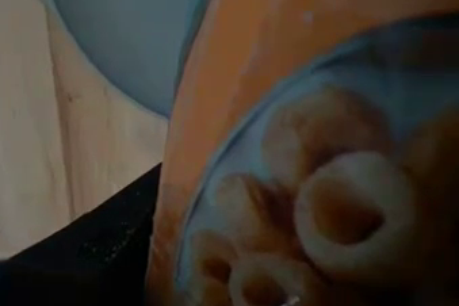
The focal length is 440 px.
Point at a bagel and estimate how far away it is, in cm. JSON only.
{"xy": [328, 125], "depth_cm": 5.4}
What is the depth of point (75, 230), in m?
0.07
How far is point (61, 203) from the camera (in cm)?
33.1
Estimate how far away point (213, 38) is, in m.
0.06
